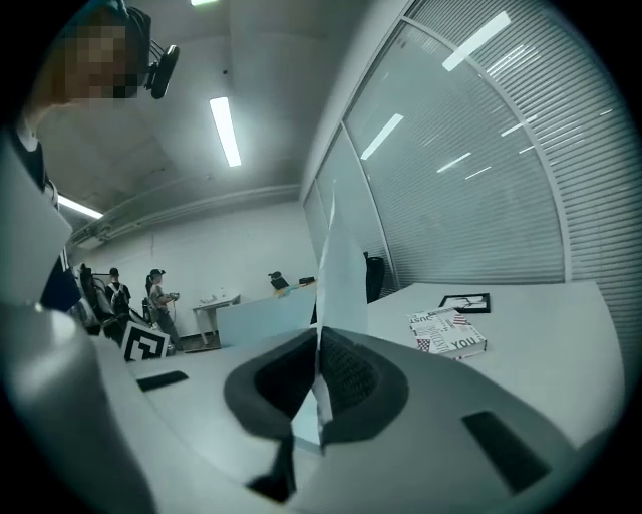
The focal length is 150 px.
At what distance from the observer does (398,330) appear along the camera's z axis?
1.573 feet

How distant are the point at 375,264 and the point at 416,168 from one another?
0.727m

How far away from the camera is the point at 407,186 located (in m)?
0.861

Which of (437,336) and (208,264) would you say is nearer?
(437,336)

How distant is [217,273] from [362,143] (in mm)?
3375

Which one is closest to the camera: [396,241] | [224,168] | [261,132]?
[396,241]

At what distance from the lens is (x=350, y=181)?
4.725 feet

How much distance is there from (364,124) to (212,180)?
2.841m

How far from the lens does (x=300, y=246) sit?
3313mm

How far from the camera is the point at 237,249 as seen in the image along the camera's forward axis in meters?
3.009

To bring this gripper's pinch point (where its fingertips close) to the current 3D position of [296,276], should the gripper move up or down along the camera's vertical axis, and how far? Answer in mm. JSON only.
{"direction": "down", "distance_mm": 420}

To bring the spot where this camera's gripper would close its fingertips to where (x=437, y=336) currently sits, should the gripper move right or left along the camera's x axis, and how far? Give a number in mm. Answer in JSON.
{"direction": "right", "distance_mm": 324}

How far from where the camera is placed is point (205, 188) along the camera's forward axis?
2.595 m

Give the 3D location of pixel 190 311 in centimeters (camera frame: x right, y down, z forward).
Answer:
(-281.7, 123.9, 259.3)

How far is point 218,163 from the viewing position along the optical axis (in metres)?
2.083

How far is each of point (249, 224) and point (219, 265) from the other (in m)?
1.100

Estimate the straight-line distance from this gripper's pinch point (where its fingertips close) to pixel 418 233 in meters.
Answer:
1.024

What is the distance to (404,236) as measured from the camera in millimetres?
995

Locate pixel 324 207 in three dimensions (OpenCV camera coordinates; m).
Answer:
(0.071, -0.713, 2.218)

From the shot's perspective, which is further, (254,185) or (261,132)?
(254,185)

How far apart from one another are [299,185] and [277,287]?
218.2cm

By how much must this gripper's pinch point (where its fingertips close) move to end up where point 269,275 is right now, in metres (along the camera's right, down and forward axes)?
(-1.028, 0.375, 2.906)

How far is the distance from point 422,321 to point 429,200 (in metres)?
0.697

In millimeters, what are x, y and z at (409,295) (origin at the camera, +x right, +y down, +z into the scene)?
(508, 231, 768)

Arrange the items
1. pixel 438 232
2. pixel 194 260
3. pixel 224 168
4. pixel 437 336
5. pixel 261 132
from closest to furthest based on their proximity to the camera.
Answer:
pixel 437 336
pixel 438 232
pixel 261 132
pixel 224 168
pixel 194 260

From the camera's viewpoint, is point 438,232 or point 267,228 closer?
point 438,232

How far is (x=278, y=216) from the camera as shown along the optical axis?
3.282m
